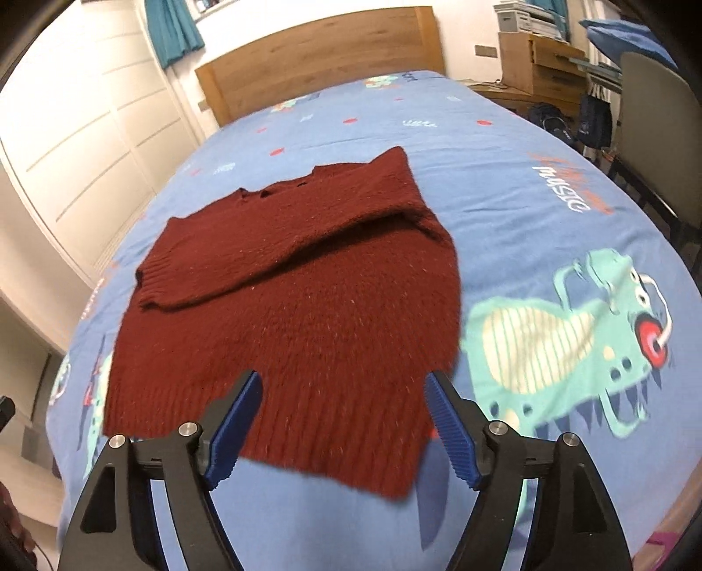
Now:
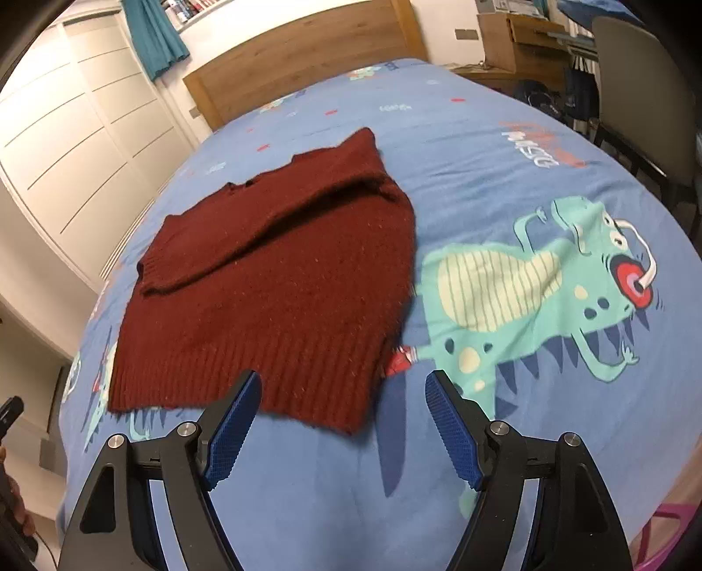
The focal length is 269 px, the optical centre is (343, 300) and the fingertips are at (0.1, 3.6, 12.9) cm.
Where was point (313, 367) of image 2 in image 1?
[353, 428]
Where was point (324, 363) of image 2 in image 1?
[367, 425]
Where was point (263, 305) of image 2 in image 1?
[289, 346]
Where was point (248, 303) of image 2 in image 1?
[270, 341]
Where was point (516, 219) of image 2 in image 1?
[555, 272]
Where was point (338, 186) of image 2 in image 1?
[375, 214]
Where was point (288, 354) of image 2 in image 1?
[323, 410]
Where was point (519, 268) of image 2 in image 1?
[559, 328]
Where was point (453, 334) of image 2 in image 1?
[498, 397]
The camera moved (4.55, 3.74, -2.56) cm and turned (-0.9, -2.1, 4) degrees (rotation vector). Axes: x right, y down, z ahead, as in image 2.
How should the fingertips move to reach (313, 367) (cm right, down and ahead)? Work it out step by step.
In image 1: (353, 428)
Lens distortion: small
Corrected for the turn = (353, 428) rotated by (0.9, 2.1, -4) degrees = (372, 422)
Parallax in x = 372 - 313 = 59 px
Pixels from centre = 372 - 343 = 29 px
Depth = (focal length * move right - pixels from centre * move ahead) / parallax = (269 * 4.55 - 29 * (-2.56)) / 59 = (1223.95 - (-74.24)) / 59 = 1298.19 / 59 = 22.0 cm
Right of the camera: about -2.5 cm
Down from the camera: about 5.6 cm
Offset = (right, down, depth) - fingertips = (-2.5, 5.6, 22.0) - (0.1, 3.6, 12.9) = (-2.6, 2.0, 9.1) cm
Would the fingertips close on that exact spot? no
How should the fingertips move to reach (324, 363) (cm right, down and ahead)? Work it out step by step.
In image 1: (367, 425)
Lens distortion: small
Corrected for the turn = (367, 425) rotated by (0.9, 2.1, -4) degrees = (385, 418)
Parallax in x = 385 - 324 = 61 px
Pixels from centre = 385 - 343 = 42 px
Depth = (focal length * move right - pixels from centre * move ahead) / parallax = (269 * 4.55 - 42 * (-2.56)) / 61 = (1223.95 - (-107.52)) / 61 = 1331.47 / 61 = 21.8 cm
Right of the camera = (x - centre x) * depth / focal length = (324 - 343) * 21.8 / 269 = -1.5 cm
Down from the camera = (y - centre y) * depth / focal length = (363 - 300) * 21.8 / 269 = 5.1 cm
Offset = (right, down, depth) - fingertips = (-1.5, 5.1, 21.8) - (0.1, 3.6, 12.9) = (-1.6, 1.5, 8.9) cm
Would the fingertips close on that exact spot? no
